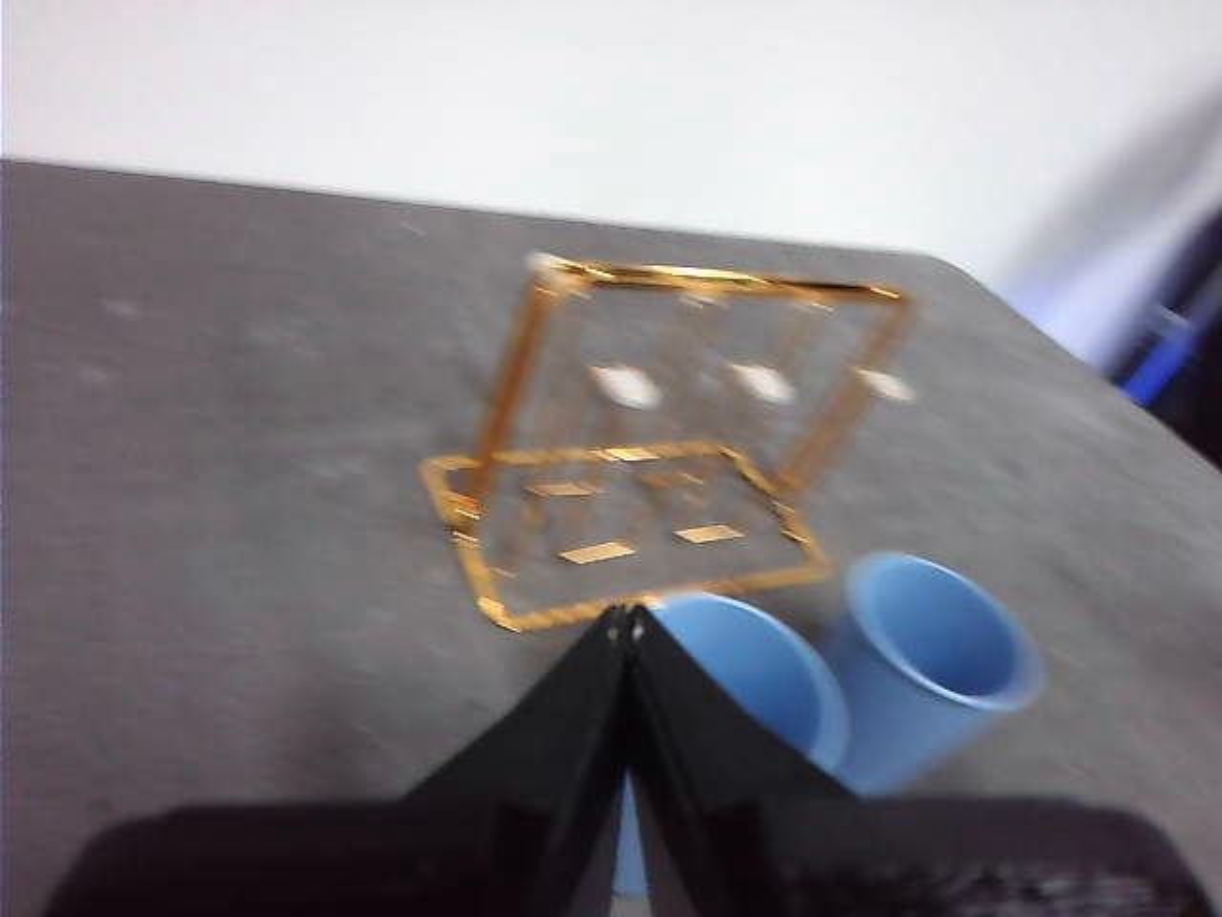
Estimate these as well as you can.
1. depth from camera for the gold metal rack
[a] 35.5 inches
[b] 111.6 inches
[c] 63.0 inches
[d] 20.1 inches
d
